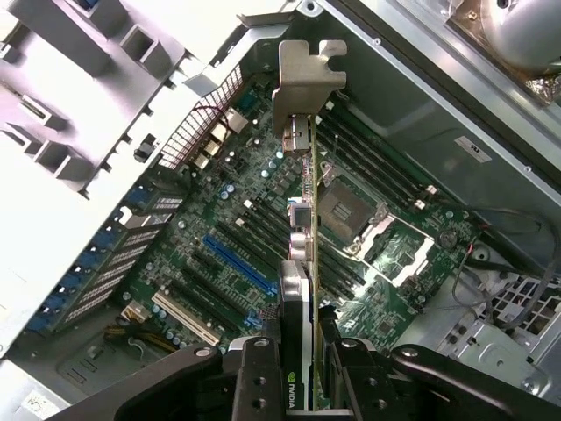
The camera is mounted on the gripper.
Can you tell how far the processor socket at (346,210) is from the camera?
Looks like 38.3 centimetres.
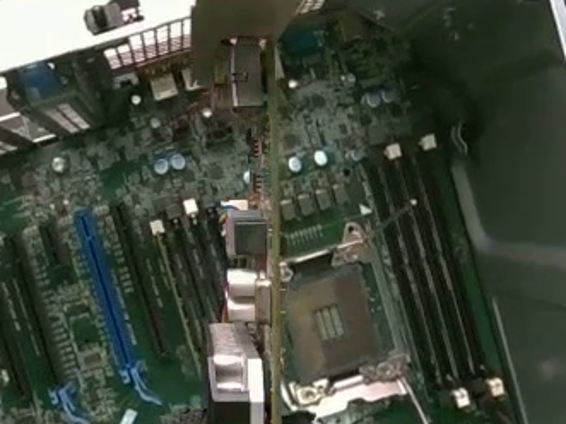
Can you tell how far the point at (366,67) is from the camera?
Looks like 39.2 centimetres.
